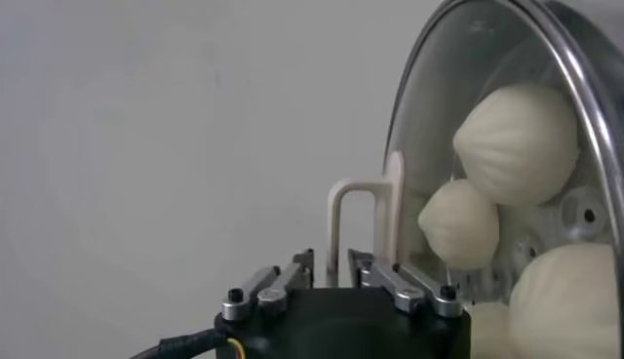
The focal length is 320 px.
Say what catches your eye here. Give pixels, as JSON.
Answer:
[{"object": "glass lid", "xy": [468, 138]}, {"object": "buns", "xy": [517, 141]}]

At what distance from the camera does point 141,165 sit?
1.736ft

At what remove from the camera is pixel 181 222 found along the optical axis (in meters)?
0.539

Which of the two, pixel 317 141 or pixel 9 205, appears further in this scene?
pixel 9 205

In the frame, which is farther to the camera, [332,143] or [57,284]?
[57,284]

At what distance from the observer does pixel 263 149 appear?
512 millimetres

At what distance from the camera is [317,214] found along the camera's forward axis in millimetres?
527

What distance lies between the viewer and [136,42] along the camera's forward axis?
499 mm

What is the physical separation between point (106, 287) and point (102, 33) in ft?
1.394

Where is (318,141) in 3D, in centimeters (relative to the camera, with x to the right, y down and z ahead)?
(0.5, -6.4, 50.7)

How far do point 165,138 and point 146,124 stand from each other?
0.038 m

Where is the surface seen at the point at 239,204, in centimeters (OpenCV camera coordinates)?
(-12.5, 3.6, 52.9)

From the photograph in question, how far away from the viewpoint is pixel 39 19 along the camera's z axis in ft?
1.646

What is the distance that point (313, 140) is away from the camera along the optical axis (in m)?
0.507

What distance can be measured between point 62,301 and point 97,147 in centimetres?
28.7

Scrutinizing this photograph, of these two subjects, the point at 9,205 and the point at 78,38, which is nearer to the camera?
the point at 78,38

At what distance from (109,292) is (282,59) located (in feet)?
1.636

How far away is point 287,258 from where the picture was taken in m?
0.542
